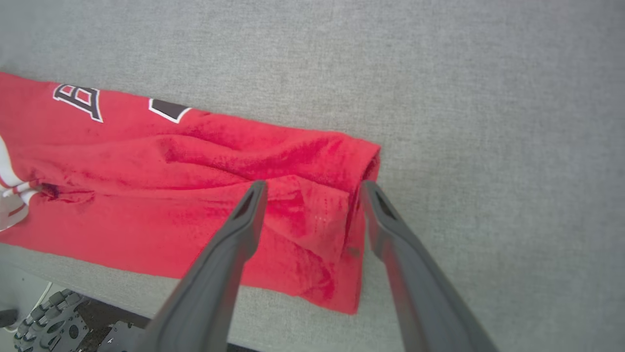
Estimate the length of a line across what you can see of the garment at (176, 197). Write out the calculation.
Actual size ≈ 13.1 cm
Edges: (162, 275), (193, 108)
Size in the image = √((193 − 162)² + (275 − 108)²) = 170 px
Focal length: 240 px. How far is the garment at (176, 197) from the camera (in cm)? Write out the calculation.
Depth = focal length × actual size ÷ size in the image = 240 × 13.1 ÷ 170 = 18.5 cm
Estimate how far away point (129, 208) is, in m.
0.184
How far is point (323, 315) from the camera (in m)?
0.165
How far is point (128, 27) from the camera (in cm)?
22.2
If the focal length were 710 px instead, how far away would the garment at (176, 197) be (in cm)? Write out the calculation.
Depth = focal length × actual size ÷ size in the image = 710 × 13.1 ÷ 170 = 54.7 cm
